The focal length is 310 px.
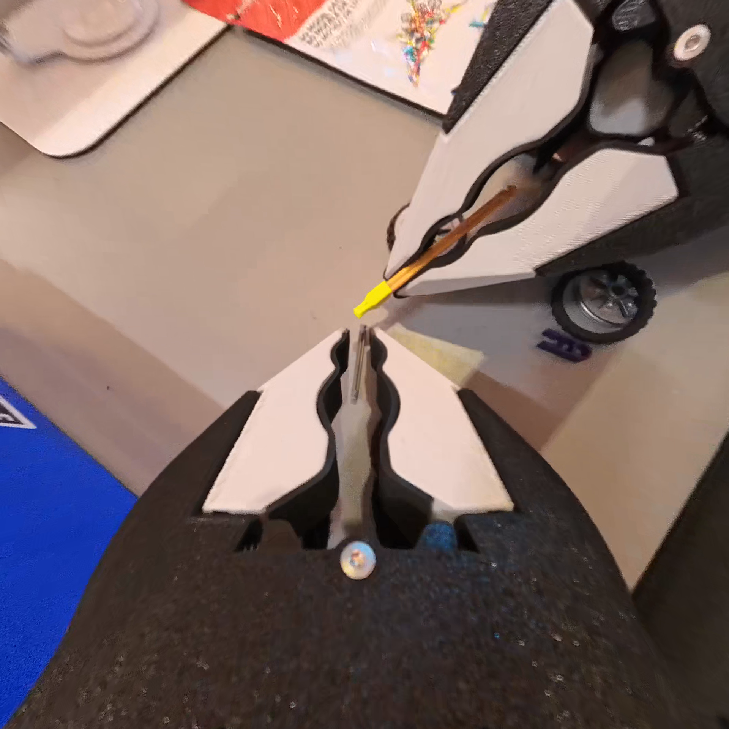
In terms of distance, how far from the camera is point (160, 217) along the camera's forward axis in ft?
0.664

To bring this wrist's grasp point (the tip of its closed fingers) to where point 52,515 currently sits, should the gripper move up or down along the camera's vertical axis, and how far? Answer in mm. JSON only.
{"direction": "down", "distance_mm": 70}

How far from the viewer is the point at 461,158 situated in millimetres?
110

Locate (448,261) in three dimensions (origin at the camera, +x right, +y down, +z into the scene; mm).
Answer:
(36, -44, 132)

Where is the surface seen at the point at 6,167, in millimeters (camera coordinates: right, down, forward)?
(-260, -143, 222)

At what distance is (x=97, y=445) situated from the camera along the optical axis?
167 millimetres

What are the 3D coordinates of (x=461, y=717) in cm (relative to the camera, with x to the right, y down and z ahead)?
(1.2, 4.2, 3.7)

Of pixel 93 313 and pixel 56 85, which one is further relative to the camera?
pixel 56 85

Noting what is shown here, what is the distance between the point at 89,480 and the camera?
0.470ft

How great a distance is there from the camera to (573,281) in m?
0.169

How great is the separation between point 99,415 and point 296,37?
0.292 metres

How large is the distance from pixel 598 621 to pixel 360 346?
0.457 ft

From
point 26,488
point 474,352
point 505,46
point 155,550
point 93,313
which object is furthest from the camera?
point 93,313

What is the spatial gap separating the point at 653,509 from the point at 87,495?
0.836 ft

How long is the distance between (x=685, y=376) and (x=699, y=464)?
4.3 centimetres

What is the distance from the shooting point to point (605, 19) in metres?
0.084

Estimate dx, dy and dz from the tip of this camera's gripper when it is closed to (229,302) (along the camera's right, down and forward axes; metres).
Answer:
(-0.081, -0.022, 0.032)

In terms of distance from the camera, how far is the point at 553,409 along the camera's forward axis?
156mm

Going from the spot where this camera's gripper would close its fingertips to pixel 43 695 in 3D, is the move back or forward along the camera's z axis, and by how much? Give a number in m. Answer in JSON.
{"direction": "back", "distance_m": 0.111}

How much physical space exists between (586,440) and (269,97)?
0.302 meters

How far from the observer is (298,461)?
73mm

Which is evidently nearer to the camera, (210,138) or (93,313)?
(93,313)

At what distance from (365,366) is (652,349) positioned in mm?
151

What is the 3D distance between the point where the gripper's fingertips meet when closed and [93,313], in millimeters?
170

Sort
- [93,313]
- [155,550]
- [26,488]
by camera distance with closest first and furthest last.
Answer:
[155,550], [26,488], [93,313]

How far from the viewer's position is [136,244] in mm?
198
